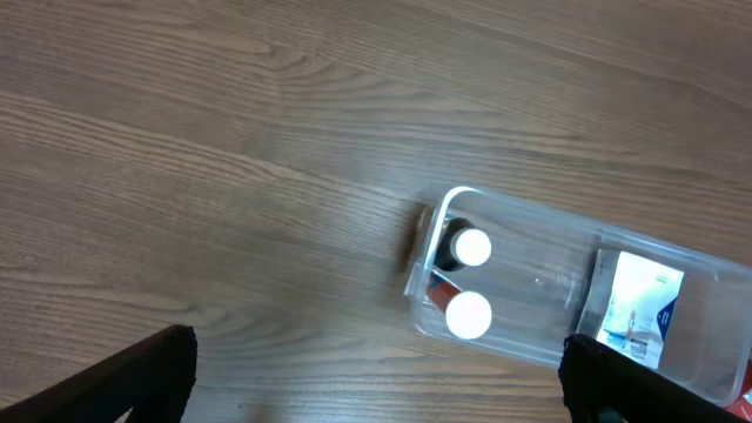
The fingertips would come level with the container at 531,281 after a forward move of 28.5 cm.
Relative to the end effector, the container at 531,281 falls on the right.
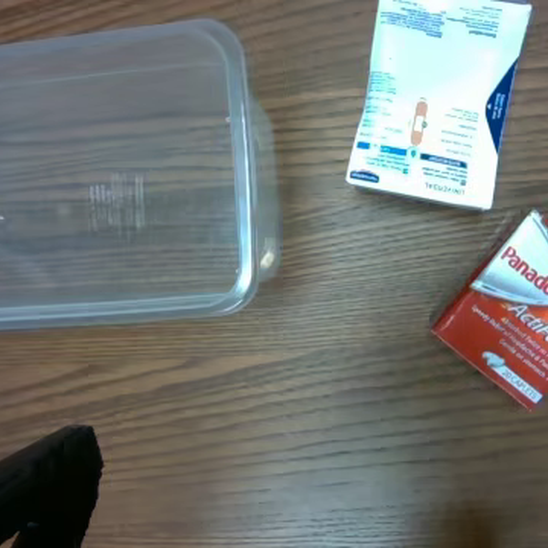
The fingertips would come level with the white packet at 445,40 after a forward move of 21.8 cm.
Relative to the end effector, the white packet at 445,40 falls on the right.
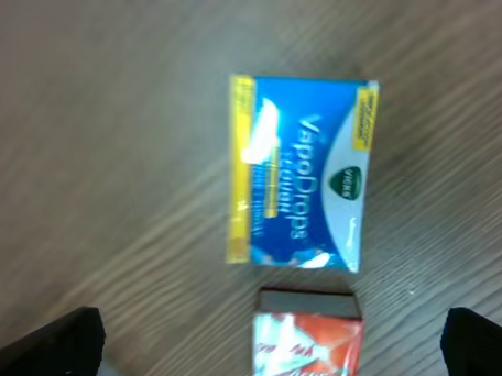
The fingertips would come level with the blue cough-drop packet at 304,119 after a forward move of 12.4 cm.
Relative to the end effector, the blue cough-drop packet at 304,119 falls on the right.
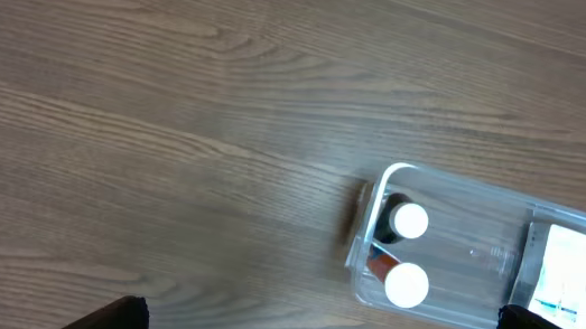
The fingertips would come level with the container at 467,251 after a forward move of 28.7 cm.
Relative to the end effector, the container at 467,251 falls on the right.
